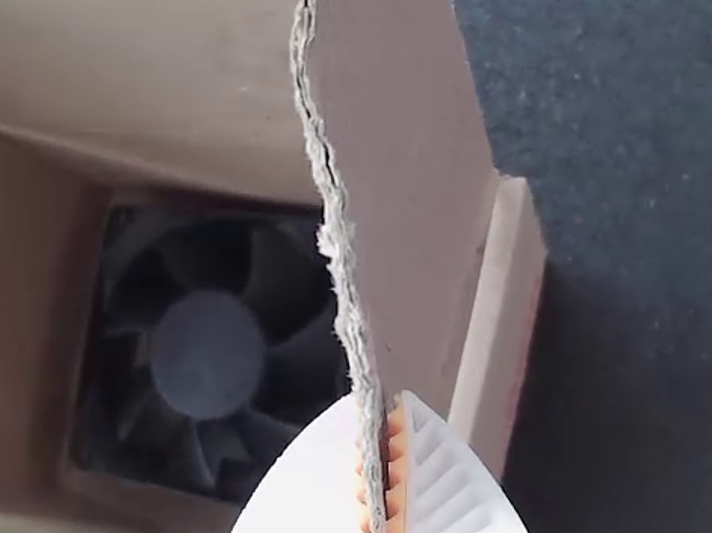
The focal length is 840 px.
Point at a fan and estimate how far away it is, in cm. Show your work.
Location: (218, 357)
Opposite edges: (211, 494), (225, 216)
Apparent span = √((225 − 211)² + (494 − 216)²) = 278 px
Actual span ≈ 9.1 cm
Distance = focal length × actual span ÷ apparent span = 840 × 9.1 ÷ 278 = 27.5 cm
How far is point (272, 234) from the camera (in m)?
0.258
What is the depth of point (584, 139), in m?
0.269
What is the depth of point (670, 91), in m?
0.264
